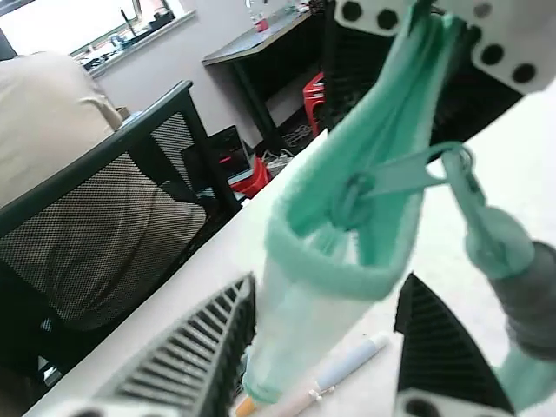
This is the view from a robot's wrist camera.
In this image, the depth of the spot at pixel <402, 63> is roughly 0.4 ft.
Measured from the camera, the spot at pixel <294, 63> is 7.6 ft away.
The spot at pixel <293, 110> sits 8.0 ft from the camera.
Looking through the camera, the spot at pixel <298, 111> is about 8.0 ft away.
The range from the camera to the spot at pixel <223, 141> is 4.7 ft.
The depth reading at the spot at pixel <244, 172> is 4.6 ft.
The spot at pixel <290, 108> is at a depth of 7.9 ft.
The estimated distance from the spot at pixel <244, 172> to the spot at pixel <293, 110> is 3.8 ft.
